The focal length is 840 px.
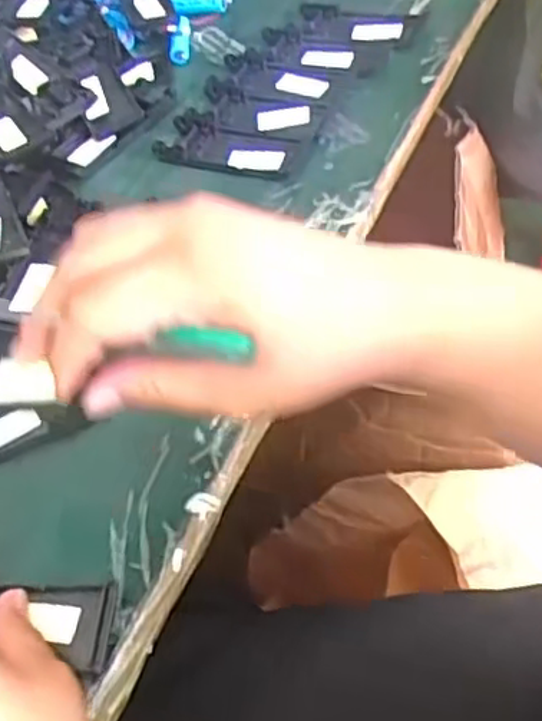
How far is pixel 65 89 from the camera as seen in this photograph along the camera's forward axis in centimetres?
57.1

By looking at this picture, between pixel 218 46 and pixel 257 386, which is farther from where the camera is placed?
pixel 218 46

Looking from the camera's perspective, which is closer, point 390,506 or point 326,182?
point 326,182

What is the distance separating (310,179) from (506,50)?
0.350 m

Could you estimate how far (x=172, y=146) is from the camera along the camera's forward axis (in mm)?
559

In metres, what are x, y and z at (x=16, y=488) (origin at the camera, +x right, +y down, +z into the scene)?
(-0.126, 0.063, 0.418)

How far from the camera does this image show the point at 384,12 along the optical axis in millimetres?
628

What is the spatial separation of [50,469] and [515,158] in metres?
0.670

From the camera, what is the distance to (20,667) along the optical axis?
0.303 metres

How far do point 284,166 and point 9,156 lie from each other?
174 mm

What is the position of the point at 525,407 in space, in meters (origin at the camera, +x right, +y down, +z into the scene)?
(0.107, 0.020, 0.355)

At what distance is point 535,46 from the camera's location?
0.765 meters

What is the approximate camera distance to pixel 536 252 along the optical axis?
1416 millimetres

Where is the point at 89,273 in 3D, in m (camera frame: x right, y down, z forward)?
(-0.068, -0.033, 0.316)

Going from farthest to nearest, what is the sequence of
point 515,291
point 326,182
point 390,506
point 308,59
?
point 390,506
point 308,59
point 326,182
point 515,291

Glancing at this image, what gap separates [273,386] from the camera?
324mm

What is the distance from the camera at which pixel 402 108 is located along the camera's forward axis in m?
0.563

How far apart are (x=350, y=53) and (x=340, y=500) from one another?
37.2 cm

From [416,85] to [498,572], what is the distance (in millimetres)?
369

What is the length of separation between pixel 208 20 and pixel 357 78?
160mm

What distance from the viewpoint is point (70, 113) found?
56.1 centimetres

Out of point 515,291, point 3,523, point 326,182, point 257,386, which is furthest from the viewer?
point 326,182

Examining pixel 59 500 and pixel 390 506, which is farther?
pixel 390 506
